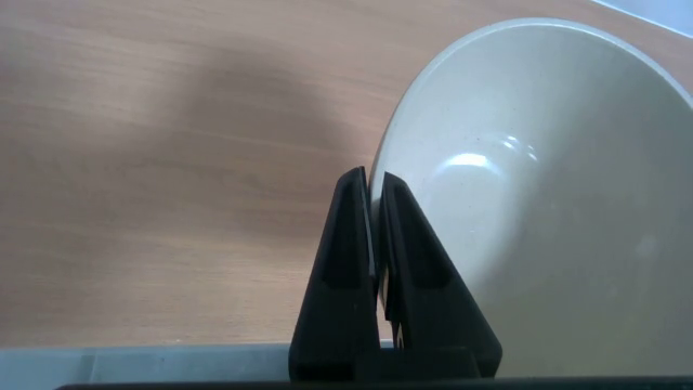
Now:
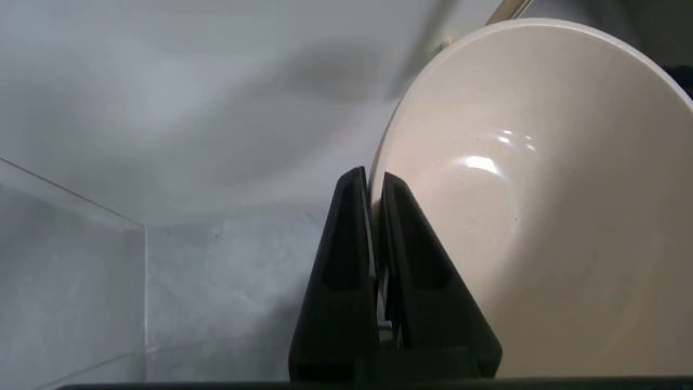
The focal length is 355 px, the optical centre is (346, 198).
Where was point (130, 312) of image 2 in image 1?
out of view
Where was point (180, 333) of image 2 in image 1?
out of view
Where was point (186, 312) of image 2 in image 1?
out of view
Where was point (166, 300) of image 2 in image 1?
out of view
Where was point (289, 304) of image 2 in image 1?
out of view
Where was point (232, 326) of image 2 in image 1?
out of view
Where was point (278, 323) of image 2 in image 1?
out of view
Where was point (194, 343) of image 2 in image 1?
out of view
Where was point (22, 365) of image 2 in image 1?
out of view
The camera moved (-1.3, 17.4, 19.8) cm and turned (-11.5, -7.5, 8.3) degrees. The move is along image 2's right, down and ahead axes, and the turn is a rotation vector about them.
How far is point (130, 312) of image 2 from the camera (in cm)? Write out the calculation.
Same point in image 1: out of view, so can't triangulate
Depth by eye: about 59.2 cm
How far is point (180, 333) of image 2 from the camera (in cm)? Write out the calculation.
Same point in image 1: out of view, so can't triangulate
Depth by eye: about 64.3 cm
